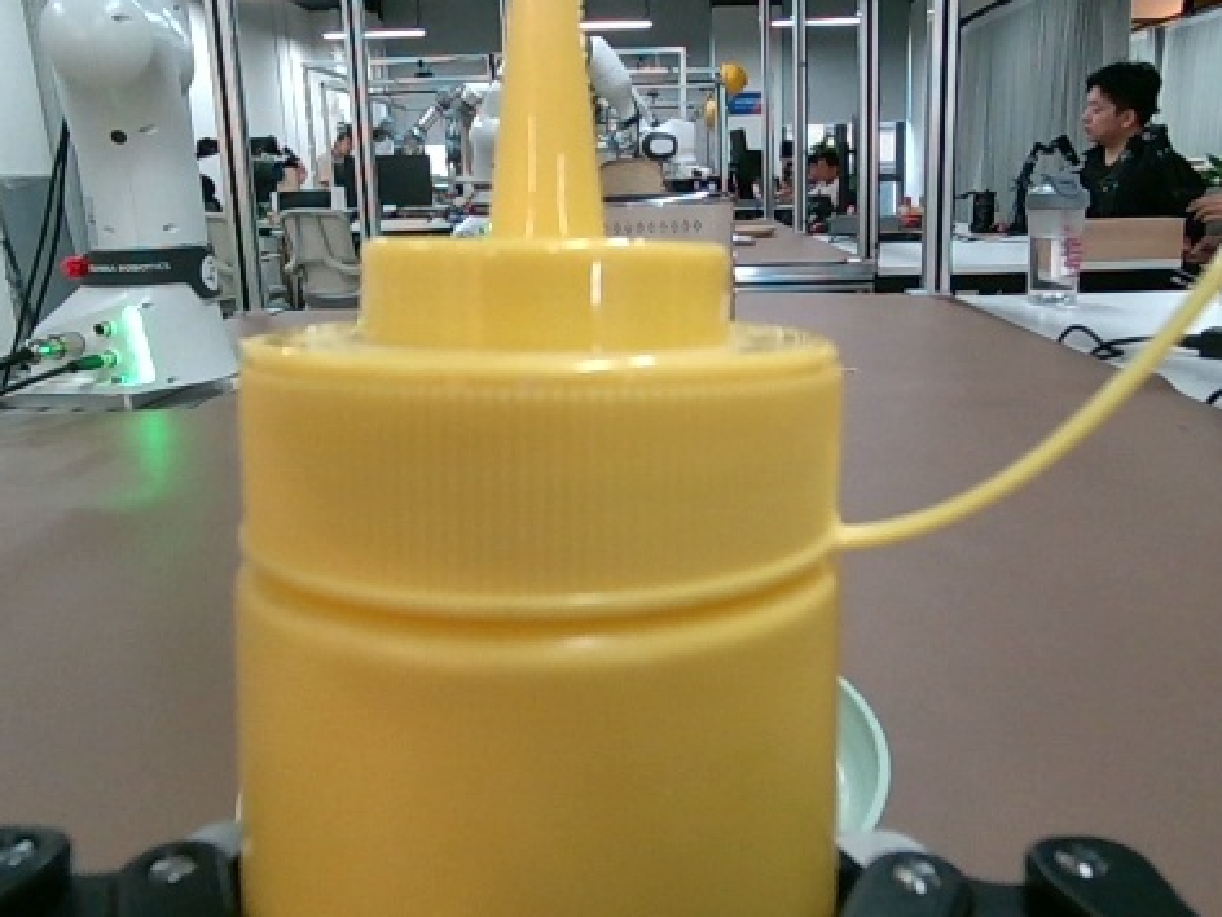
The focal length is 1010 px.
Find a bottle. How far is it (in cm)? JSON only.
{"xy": [547, 633], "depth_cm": 7.7}
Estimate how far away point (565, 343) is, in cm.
8.2
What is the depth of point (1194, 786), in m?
0.33
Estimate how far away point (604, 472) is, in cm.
7.6
